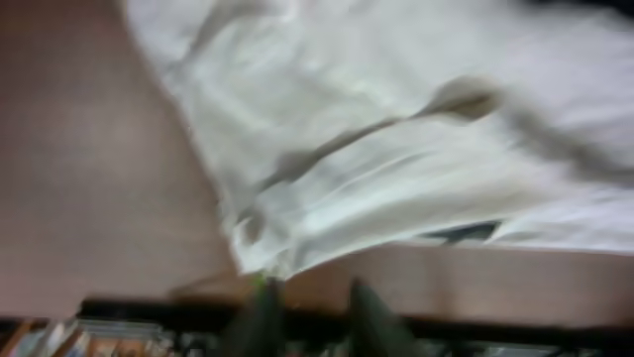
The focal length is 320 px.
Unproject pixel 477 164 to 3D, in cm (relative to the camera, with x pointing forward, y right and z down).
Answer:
(18.9, 9.4, -0.9)

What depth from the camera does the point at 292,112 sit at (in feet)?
0.568

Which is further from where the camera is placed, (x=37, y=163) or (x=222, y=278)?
(x=222, y=278)

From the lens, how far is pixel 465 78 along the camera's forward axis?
0.512 ft

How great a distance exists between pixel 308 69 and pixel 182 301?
12.25 inches

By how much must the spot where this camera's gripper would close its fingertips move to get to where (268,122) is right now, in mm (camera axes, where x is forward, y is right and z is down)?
(81, -26, -65)

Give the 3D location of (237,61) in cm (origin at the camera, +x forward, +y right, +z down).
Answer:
(15.2, -3.8, -5.5)

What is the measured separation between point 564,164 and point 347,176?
13.0 centimetres

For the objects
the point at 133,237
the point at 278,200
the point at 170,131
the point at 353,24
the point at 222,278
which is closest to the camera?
the point at 353,24

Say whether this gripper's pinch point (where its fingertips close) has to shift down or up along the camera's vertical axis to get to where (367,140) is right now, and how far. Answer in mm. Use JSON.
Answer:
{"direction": "up", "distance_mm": 55}

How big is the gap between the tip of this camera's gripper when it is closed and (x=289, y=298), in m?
0.263

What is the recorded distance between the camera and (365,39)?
5.69 inches

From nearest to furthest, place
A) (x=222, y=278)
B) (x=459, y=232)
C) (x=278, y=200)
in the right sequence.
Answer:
(x=278, y=200)
(x=459, y=232)
(x=222, y=278)

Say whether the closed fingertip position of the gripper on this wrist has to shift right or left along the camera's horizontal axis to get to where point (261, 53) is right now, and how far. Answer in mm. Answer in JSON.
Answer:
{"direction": "left", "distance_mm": 25}

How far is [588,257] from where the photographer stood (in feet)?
0.869

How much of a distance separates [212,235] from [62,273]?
0.599ft

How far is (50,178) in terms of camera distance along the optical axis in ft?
0.723

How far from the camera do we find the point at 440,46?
14.6 centimetres

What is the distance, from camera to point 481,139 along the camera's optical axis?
0.578ft

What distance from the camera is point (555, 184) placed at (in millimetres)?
202

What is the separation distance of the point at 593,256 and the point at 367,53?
0.878 ft

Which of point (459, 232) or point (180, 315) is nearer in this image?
point (459, 232)

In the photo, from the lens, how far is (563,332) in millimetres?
379

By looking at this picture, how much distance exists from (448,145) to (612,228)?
16.9 cm

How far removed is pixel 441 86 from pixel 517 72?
37 mm

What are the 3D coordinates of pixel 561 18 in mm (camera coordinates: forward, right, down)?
(138, 106, -70)

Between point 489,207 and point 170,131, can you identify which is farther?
point 489,207
